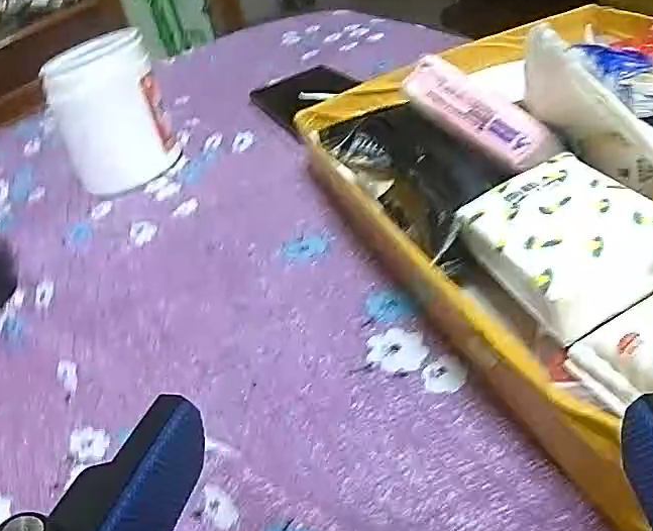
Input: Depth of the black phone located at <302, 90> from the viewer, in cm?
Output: 52.0 cm.
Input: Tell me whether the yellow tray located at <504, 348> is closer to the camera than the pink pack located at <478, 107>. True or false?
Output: True.
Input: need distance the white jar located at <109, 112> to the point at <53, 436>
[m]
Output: 0.251 m.
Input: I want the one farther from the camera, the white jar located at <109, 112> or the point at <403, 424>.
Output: The white jar located at <109, 112>.
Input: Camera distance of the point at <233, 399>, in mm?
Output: 242 mm.
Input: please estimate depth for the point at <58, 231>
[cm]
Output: 42.3 cm.
